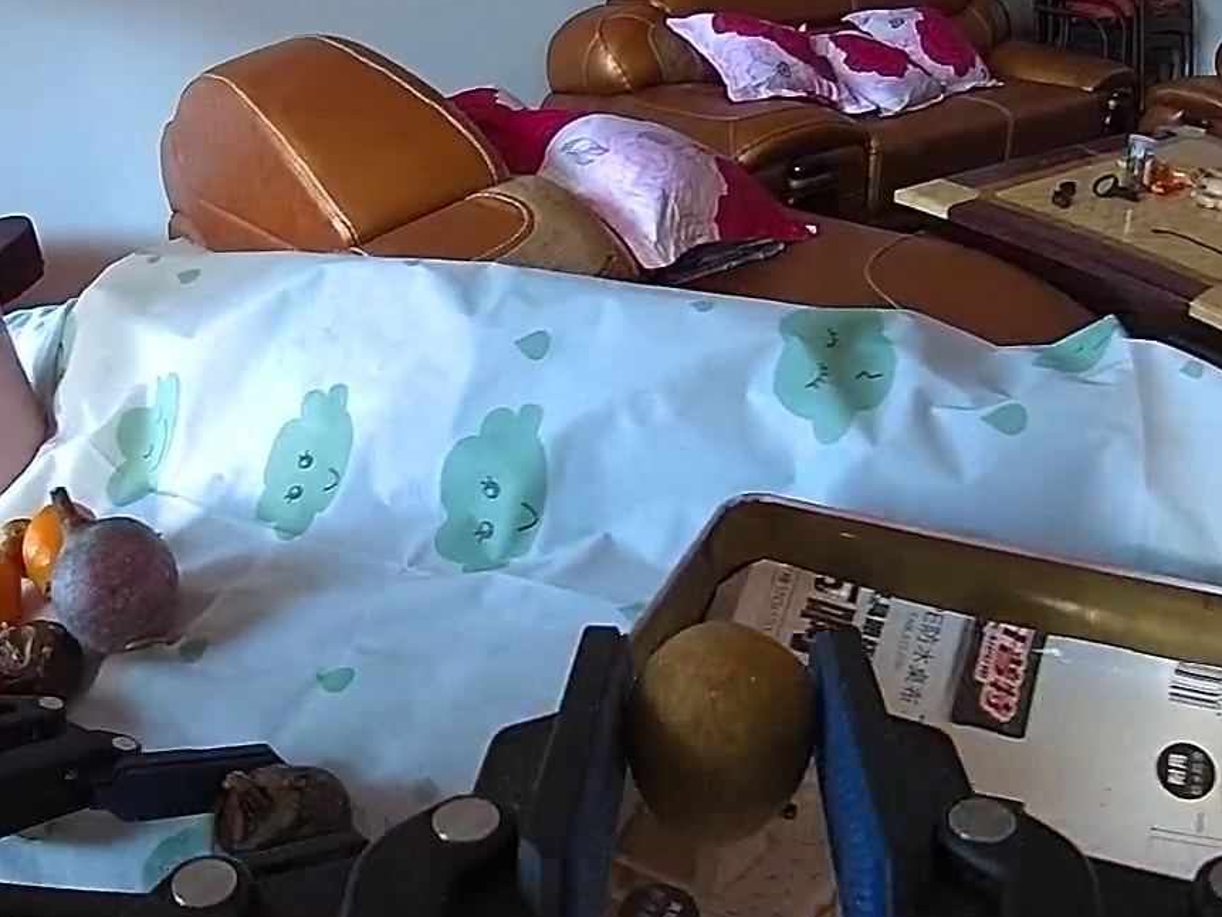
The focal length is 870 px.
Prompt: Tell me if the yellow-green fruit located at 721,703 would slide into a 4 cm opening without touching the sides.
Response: Yep

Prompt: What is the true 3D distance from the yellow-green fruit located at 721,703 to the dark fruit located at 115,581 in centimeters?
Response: 24 cm

